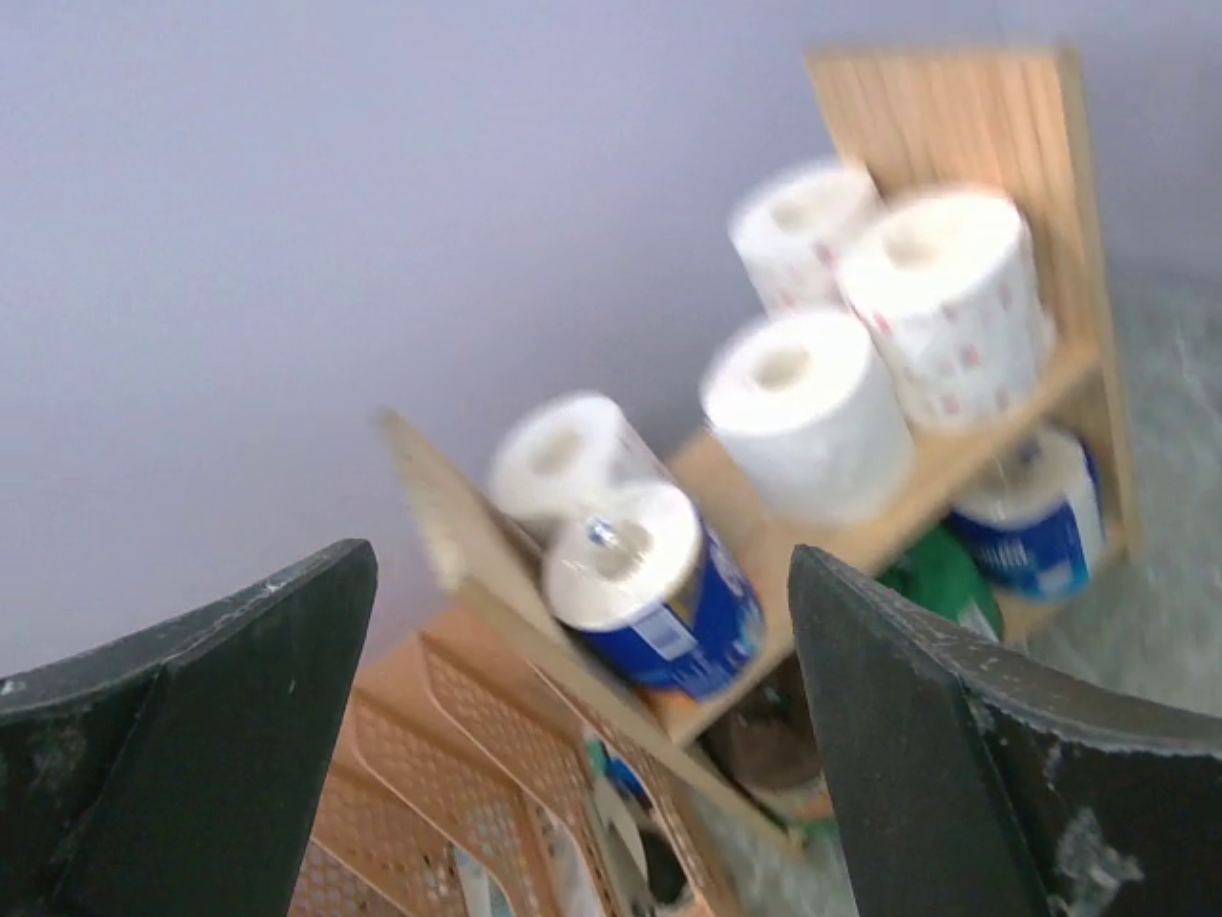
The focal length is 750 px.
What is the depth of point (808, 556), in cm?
14.8
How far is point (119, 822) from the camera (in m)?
0.081
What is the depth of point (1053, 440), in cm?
57.1
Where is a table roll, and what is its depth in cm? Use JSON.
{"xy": [799, 405], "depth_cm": 45.3}
